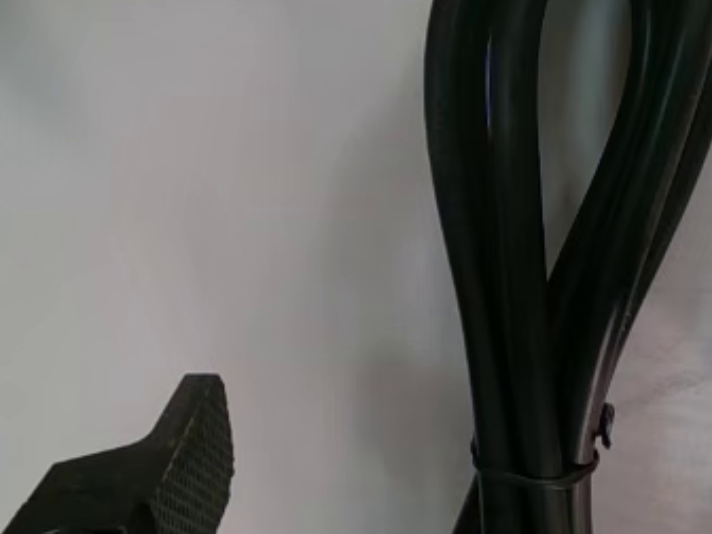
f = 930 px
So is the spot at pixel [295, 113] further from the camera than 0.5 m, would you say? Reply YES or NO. NO
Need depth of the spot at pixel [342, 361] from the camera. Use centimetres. 19.1 cm
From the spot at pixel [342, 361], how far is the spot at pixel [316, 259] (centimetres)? 2.1 cm
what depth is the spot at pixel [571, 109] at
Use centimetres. 15.9 cm
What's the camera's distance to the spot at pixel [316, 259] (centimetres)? 18.8 cm
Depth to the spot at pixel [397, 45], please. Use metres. 0.172 m
